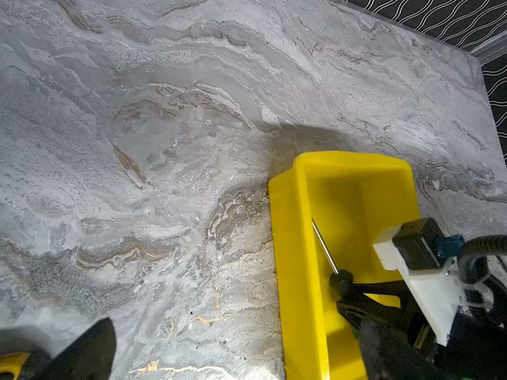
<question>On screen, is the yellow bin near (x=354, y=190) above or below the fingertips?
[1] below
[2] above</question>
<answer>[2] above</answer>
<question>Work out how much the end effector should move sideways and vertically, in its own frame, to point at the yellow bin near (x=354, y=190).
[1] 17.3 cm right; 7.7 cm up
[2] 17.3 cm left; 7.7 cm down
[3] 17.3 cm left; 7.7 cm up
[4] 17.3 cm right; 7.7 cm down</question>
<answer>[4] 17.3 cm right; 7.7 cm down</answer>
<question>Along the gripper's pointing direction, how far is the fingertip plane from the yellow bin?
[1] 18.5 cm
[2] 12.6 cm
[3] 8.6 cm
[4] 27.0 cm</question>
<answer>[4] 27.0 cm</answer>
